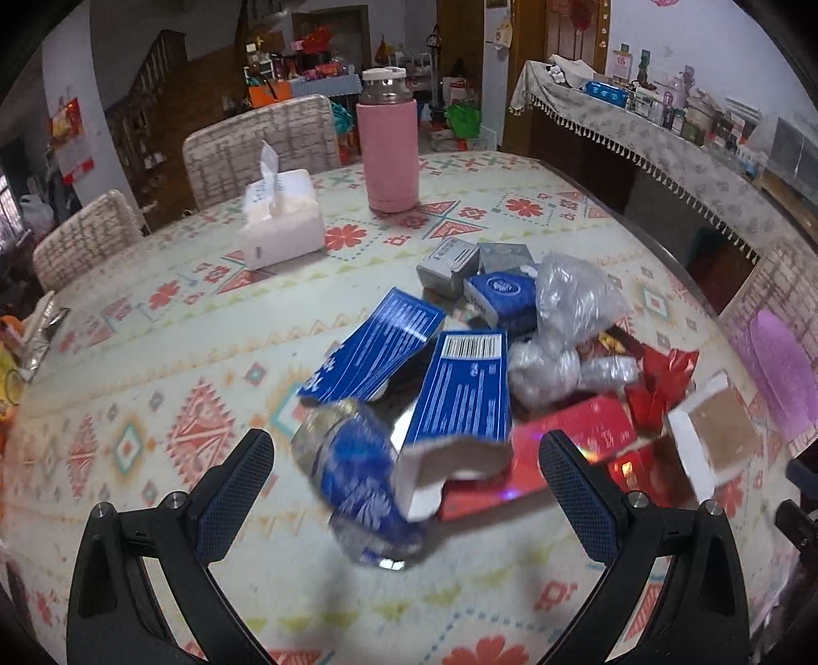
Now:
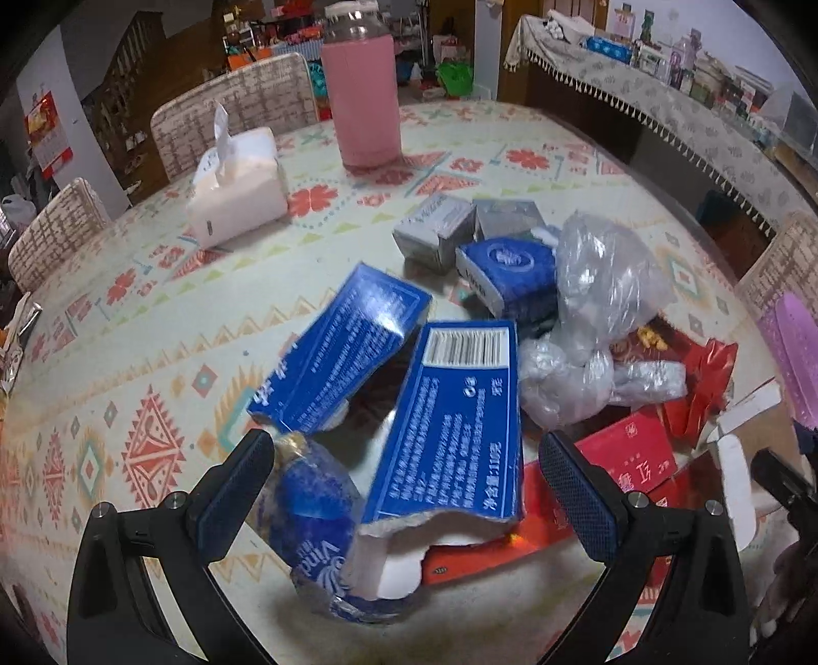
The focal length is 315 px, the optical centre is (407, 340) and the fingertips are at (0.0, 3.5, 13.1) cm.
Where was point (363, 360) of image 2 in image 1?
[396, 356]
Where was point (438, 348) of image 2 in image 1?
[452, 346]
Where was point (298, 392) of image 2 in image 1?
[344, 380]
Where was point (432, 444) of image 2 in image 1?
[449, 401]
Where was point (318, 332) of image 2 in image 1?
[361, 337]
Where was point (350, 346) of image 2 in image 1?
[387, 346]
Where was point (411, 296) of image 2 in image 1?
[431, 313]
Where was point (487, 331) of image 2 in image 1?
[486, 336]
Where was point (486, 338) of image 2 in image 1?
[485, 341]
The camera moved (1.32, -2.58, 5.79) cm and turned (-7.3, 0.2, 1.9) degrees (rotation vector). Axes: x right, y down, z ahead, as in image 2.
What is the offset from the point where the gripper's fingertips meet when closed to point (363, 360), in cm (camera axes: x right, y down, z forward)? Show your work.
In image 1: (396, 356)
Lens distortion: small
With the camera's turn undone = (396, 356) rotated by (7.3, -0.2, -1.9) degrees = (395, 316)
Parallax in y = 316 - 360 = -44 px
Pixels from centre = 316 - 340 = -24 px
Depth = (focal length * move down - pixels from centre * move ahead) / parallax = (315 * (-2.58) - (-24) * 5.79) / (-44) = (-812.7 - (-138.96)) / (-44) = -673.74 / (-44) = 15.3 cm
Right of the camera = (x - centre x) * depth / focal length = (363 - 407) * 15.3 / 315 = -2.1 cm
Down from the camera = (y - centre y) * depth / focal length = (360 - 340) * 15.3 / 315 = 1.0 cm
Offset = (right, down, depth) - fingertips = (-2.1, 1.0, 15.3) - (0.0, 3.5, 13.1) = (-2.1, -2.5, 2.2) cm
Between the fingers? no
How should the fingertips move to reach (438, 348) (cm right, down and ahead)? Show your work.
In image 1: (452, 346)
Lens distortion: small
With the camera's turn undone = (452, 346) rotated by (7.3, -0.2, -1.9) degrees = (451, 304)
Parallax in y = 304 - 348 = -44 px
Pixels from centre = 304 - 340 = -36 px
Depth = (focal length * move down - pixels from centre * move ahead) / parallax = (315 * (-2.58) - (-36) * 5.79) / (-44) = (-812.7 - (-208.44)) / (-44) = -604.26 / (-44) = 13.7 cm
Right of the camera = (x - centre x) * depth / focal length = (438 - 407) * 13.7 / 315 = 1.3 cm
Down from the camera = (y - centre y) * depth / focal length = (348 - 340) * 13.7 / 315 = 0.3 cm
Offset = (right, down, depth) - fingertips = (1.3, 0.3, 13.7) - (0.0, 3.5, 13.1) = (1.3, -3.2, 0.6) cm
Between the fingers? no
